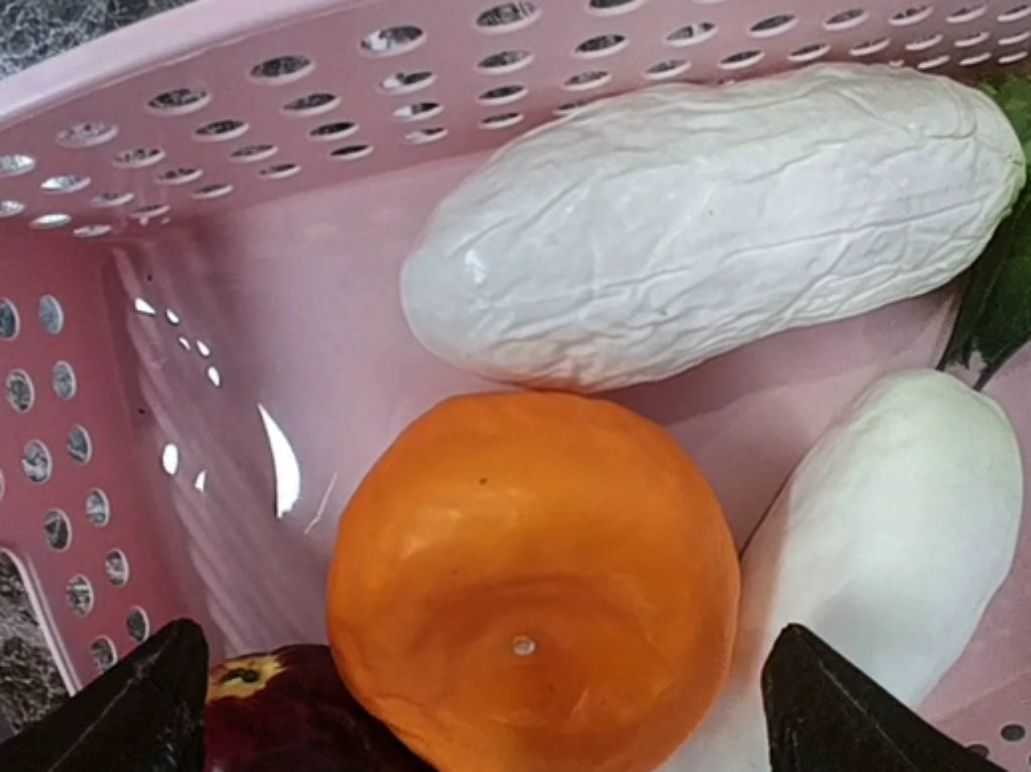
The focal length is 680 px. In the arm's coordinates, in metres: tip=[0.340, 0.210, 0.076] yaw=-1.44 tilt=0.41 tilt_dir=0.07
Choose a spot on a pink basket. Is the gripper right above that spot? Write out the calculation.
Pink basket: pixel (138, 249)
Spot straight below the gripper: (485, 640)
Error right in the picture ≈ -0.082 m
Error up in the picture ≈ 0.068 m
Picture right, in the arm's axes = (cos(yaw), sin(yaw)) = (cos(-1.44), sin(-1.44)) = (0.130, -0.991)
Picture up, in the arm's axes = (-sin(yaw), cos(yaw)) = (0.991, 0.130)
Move = error right × picture right + error up × picture up = -0.082 × (0.130, -0.991) + 0.068 × (0.991, 0.130) = (0.057, 0.090) m
Target = tip + move = (0.340, 0.210) + (0.057, 0.090) = (0.397, 0.300) m
Length of the move = √(0.057² + 0.090²) = 0.107 m
Lined up (within 0.02 m)? 0.107 ≥ 0.02, so no
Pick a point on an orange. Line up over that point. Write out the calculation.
Orange: pixel (532, 591)
Spot straight below the gripper: (485, 640)
Error right in the picture ≈ 0.007 m
Error up in the picture ≈ 0.010 m
Picture right, in the arm's axes = (cos(yaw), sin(yaw)) = (cos(-1.44), sin(-1.44)) = (0.130, -0.991)
Picture up, in the arm's axes = (-sin(yaw), cos(yaw)) = (0.991, 0.130)
Move = error right × picture right + error up × picture up = 0.007 × (0.130, -0.991) + 0.010 × (0.991, 0.130) = (0.011, -0.006) m
Target = tip + move = (0.340, 0.210) + (0.011, -0.006) = (0.351, 0.204) m
Length of the move = √(0.011² + (-0.006)²) = 0.013 m
Lined up before moving (within 0.02 m)? 0.013 < 0.02, so yes
